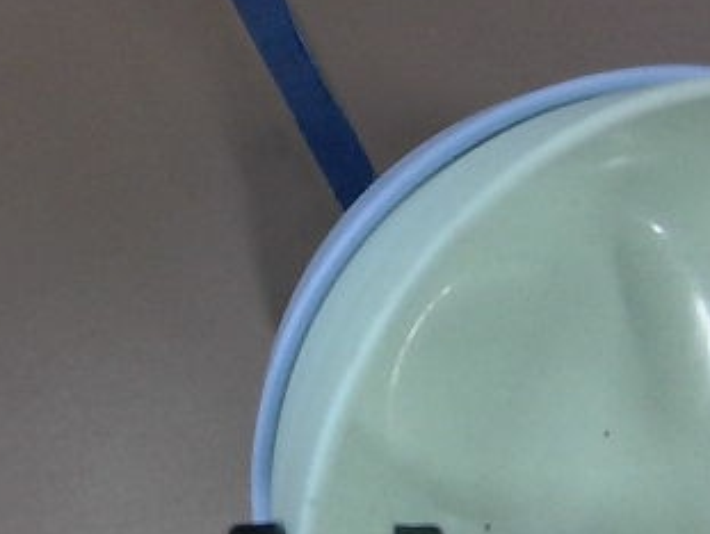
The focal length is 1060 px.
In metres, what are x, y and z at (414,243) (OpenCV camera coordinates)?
(0.010, -0.004, 0.174)

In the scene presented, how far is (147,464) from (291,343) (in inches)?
2.44

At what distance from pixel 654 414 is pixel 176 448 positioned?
0.101 metres

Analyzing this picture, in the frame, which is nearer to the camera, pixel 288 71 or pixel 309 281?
pixel 309 281

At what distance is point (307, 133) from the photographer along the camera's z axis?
0.727 ft

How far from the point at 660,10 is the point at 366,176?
7.2 cm

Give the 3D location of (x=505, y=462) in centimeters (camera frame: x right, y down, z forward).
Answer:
(3.1, 4.0, 22.6)

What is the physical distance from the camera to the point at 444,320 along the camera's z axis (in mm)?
214

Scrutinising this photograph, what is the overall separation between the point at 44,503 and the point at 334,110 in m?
0.107

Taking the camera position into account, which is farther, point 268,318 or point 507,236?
point 268,318

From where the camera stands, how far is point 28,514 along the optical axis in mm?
233

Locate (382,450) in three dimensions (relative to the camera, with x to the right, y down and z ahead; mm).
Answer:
(5, 37, 217)

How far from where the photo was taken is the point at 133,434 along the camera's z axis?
23.2 centimetres

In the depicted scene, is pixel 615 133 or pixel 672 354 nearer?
pixel 615 133

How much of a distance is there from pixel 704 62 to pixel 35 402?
162 millimetres

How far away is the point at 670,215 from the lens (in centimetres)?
21.0

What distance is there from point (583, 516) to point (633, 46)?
9.9 centimetres

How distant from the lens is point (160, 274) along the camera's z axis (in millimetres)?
224

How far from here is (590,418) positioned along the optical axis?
22.7 centimetres

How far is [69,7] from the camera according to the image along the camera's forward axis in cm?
20.6

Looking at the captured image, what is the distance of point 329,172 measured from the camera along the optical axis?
0.738 ft
